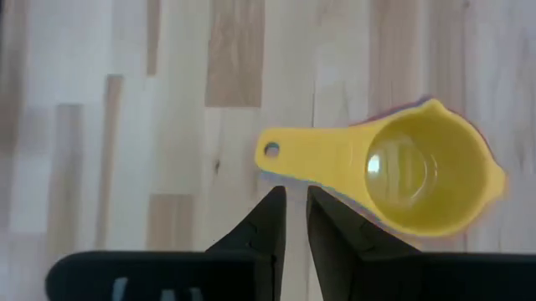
What distance along the pointing axis separates the jaws from the yellow handle @ 301,155?
Answer:
7.6cm
Within 2.9cm, is the end effector aimed at the yellow handle @ 301,155?
Answer:
Yes
